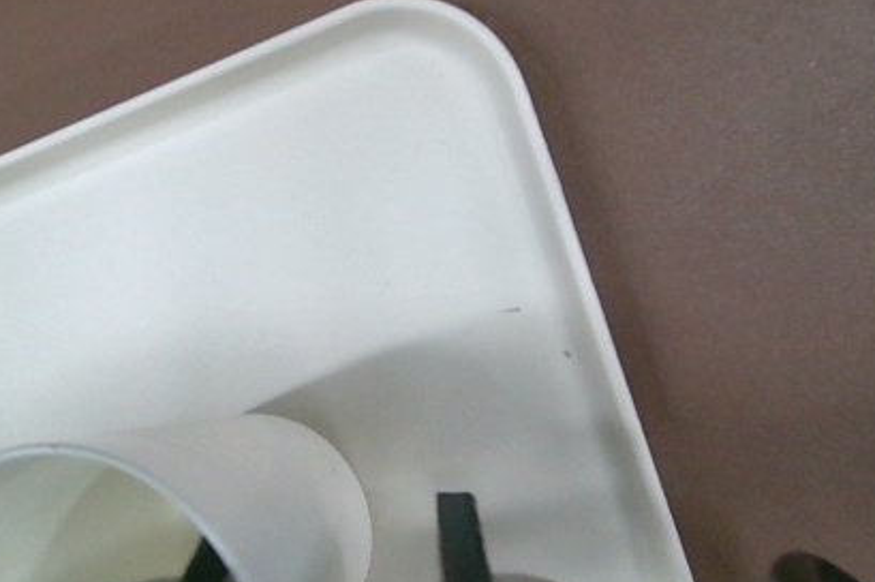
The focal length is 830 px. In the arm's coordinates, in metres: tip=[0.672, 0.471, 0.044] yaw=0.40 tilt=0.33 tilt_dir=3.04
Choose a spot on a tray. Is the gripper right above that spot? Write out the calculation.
Tray: pixel (315, 232)
Going straight down, the gripper lands at: (344, 535)
Offset right in the image ≈ -0.023 m
Offset up in the image ≈ 0.062 m
Image right, in the arm's axes = (cos(yaw), sin(yaw)) = (cos(0.40), sin(0.40)) = (0.921, 0.389)
Image up, in the arm's axes = (-sin(yaw), cos(yaw)) = (-0.389, 0.921)
Move = offset right · image right + offset up · image up = -0.023 · (0.921, 0.389) + 0.062 · (-0.389, 0.921) = (-0.045, 0.048) m
Target = tip + move = (0.672, 0.471) + (-0.045, 0.048) = (0.627, 0.519) m
Length of the move = √((-0.045)² + 0.048²) = 0.066 m
Lined up (within 0.02 m)? 0.066 ≥ 0.02, so no
